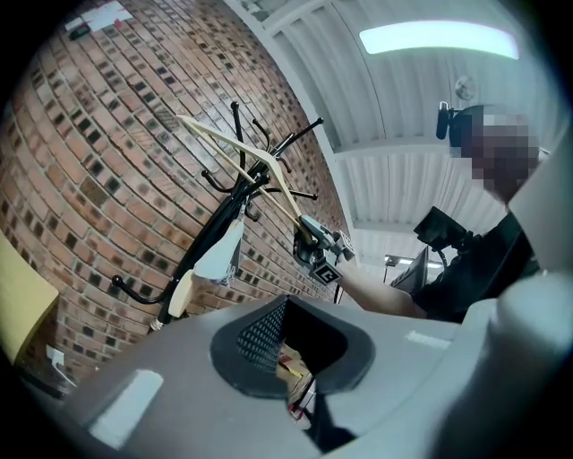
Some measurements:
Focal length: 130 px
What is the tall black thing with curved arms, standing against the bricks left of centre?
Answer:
a coat rack
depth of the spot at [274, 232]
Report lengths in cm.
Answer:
80.8
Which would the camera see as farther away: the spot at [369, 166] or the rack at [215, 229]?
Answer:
spot at [369, 166]
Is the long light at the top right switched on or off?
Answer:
switched on
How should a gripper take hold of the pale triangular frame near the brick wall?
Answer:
Grip one of its thin bars firmly and keep it clear of the black hooks so it doesn't snag.
